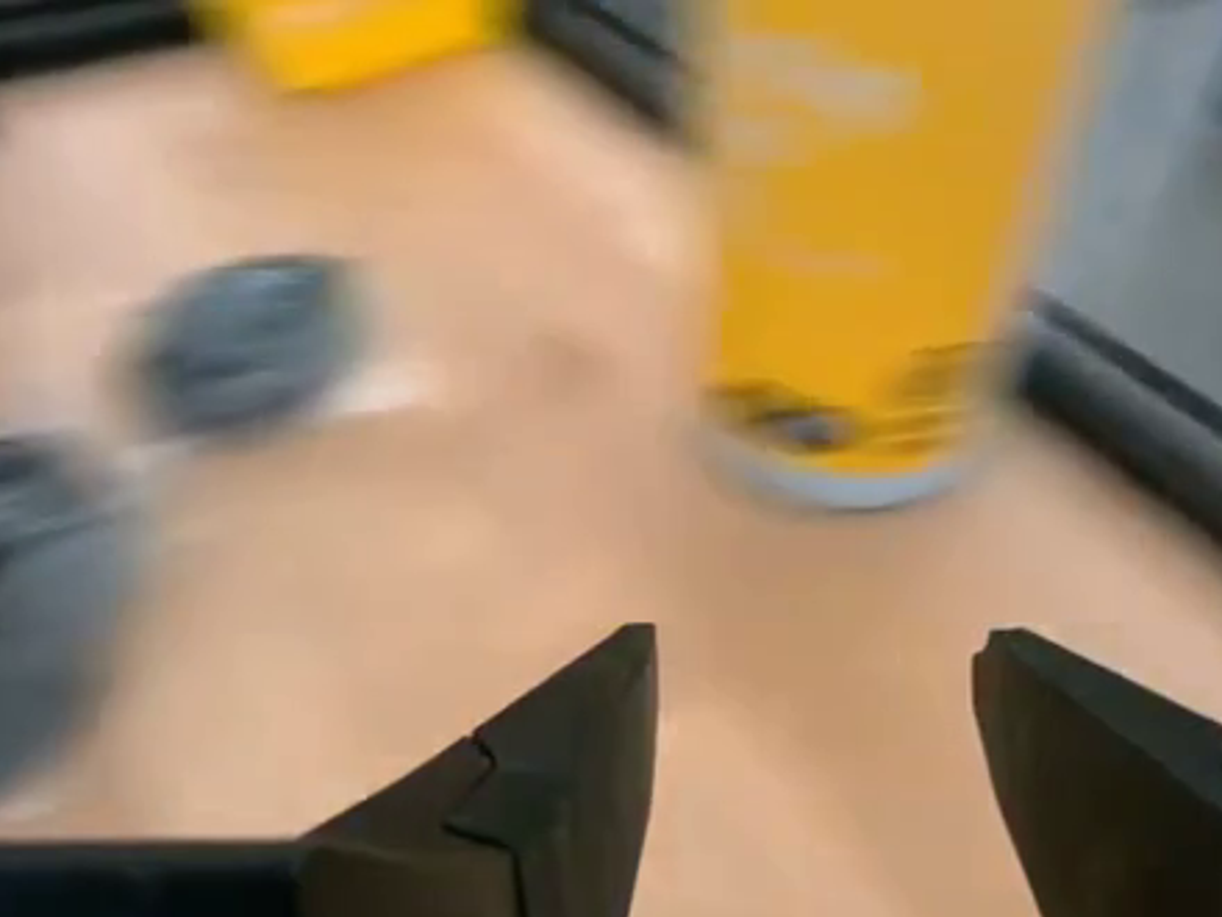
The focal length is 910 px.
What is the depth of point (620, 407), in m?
0.335
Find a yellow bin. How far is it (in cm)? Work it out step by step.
Position in the image: (323, 43)
Edge pixels: (240, 45), (479, 45)
Span in pixels = 479 - 240 = 239 px
Actual span ≈ 12.7 cm
Distance from the camera = focal length · actual span / span in pixels = 910 · 12.7 / 239 = 48.4 cm
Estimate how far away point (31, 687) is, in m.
0.239
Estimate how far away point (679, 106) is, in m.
0.456
